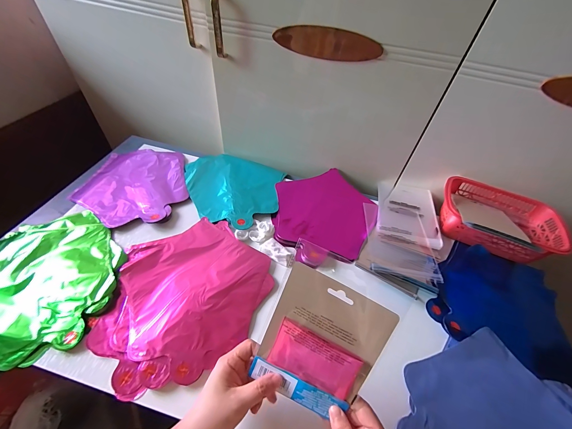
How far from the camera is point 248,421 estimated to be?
0.326 metres

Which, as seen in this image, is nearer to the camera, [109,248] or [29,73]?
[109,248]

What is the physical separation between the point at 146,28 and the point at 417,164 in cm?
107.0

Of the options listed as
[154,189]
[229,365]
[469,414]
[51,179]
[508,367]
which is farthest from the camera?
[51,179]

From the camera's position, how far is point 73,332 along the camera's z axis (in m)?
0.368

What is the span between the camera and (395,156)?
689mm

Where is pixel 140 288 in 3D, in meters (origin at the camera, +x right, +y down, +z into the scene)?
(-0.238, 0.121, 0.423)

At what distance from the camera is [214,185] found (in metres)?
0.596

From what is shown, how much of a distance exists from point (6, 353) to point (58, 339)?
0.068m

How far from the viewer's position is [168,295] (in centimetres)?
41.7

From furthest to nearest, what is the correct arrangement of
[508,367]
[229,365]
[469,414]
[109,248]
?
[109,248] > [508,367] > [469,414] > [229,365]

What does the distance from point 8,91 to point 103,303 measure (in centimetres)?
95.1

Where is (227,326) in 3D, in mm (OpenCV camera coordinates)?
(-90, 171, 395)

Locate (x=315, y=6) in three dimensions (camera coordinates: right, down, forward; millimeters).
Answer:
(120, -859, 1067)

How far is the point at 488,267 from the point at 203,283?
1.810ft

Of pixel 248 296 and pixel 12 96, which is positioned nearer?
pixel 248 296

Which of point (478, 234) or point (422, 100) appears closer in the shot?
point (478, 234)

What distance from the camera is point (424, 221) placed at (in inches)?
22.20

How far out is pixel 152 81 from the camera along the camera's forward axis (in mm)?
1053

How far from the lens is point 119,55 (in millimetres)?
916

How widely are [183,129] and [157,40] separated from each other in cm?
35.0

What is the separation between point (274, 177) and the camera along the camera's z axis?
634 millimetres

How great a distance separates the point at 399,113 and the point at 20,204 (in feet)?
3.700
